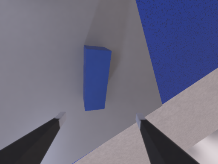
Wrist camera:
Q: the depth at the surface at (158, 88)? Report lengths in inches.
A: 11.7 in
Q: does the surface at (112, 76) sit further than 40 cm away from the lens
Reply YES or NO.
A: NO
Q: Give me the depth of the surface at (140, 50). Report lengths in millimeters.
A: 225 mm
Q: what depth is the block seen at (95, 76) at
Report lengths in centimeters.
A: 16.9 cm
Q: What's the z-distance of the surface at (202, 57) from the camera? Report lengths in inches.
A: 11.7 in
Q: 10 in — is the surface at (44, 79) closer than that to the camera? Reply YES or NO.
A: YES
